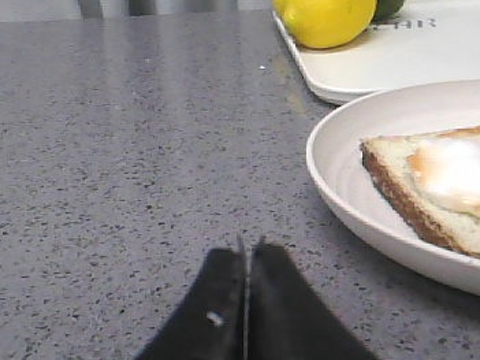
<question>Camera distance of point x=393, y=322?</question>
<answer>Around 0.239 meters.</answer>
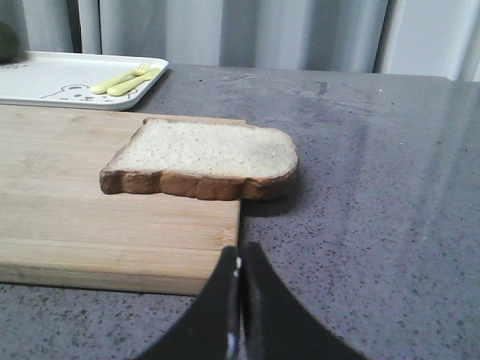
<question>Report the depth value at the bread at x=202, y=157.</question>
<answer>Around 0.280 meters.</answer>
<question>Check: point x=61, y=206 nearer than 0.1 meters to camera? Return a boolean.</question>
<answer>False</answer>
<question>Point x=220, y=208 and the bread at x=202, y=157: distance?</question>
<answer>Around 0.049 meters.</answer>
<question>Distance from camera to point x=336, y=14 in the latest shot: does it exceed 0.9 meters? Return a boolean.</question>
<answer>False</answer>
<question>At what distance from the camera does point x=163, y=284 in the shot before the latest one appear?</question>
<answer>Around 0.266 meters.</answer>
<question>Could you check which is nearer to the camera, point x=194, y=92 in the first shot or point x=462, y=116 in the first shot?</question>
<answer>Point x=462, y=116 in the first shot.</answer>
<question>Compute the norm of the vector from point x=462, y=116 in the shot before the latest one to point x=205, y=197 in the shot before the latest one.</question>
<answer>Around 0.156 meters.</answer>
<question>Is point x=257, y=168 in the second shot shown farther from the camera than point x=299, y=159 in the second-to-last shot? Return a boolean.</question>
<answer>False</answer>
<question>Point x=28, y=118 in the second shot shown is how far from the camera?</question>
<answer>Around 0.374 meters.</answer>
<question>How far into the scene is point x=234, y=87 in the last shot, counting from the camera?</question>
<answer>Around 0.582 meters.</answer>
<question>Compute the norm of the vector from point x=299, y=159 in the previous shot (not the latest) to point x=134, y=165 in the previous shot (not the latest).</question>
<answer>Around 0.090 meters.</answer>
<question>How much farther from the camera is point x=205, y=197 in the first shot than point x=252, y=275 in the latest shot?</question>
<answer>0.235 meters.</answer>
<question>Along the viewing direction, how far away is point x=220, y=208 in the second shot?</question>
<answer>Around 0.250 meters.</answer>
